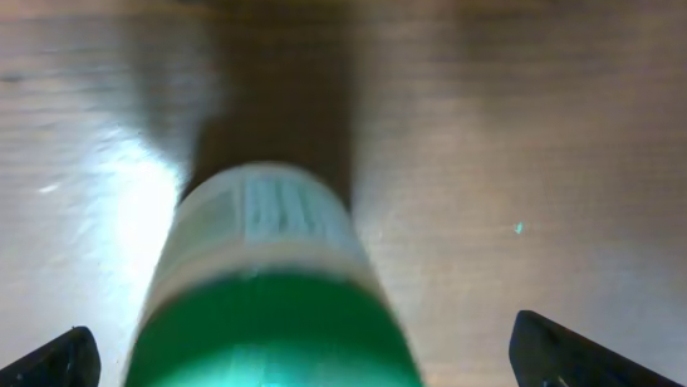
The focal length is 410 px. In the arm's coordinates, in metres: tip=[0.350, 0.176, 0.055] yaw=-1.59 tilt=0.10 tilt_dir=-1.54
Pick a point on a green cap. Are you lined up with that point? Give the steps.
Green cap: at (275, 321)
Where the gripper would land: (278, 229)
Error right in the picture ≈ -0.005 m
Error up in the picture ≈ 0.021 m (measured parallel to the ground, though from here the point appears below the landing spot)
Picture right, in the arm's axes = (cos(yaw), sin(yaw)) = (cos(-1.59), sin(-1.59)) = (-0.019, -1.000)
Picture up, in the arm's axes = (-sin(yaw), cos(yaw)) = (1.000, -0.019)
Move = error right × picture right + error up × picture up = -0.005 × (-0.019, -1.000) + 0.021 × (1.000, -0.019) = (0.021, 0.005) m
Target = tip + move = (0.350, 0.176) + (0.021, 0.005) = (0.371, 0.181) m
Length of the move = √(0.021² + 0.005²) = 0.022 m
Lined up (within 0.02 m)? 0.022 ≥ 0.02, so no
